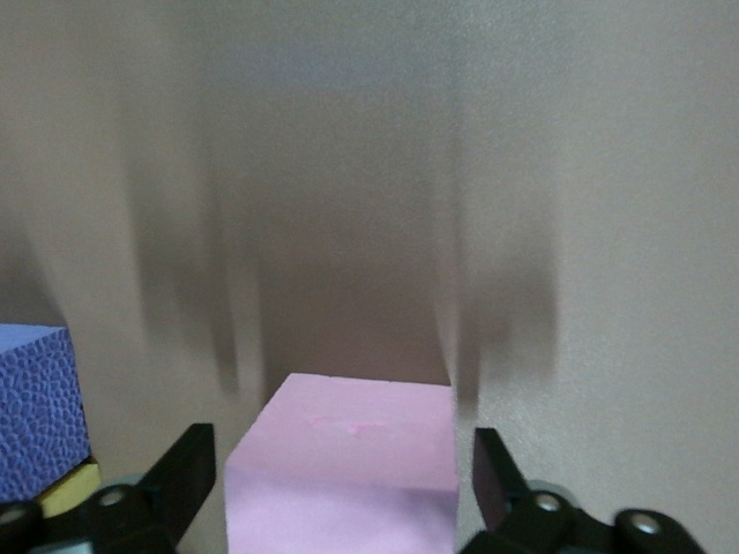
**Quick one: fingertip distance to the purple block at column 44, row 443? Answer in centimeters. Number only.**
11.7

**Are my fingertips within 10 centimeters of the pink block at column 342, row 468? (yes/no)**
yes

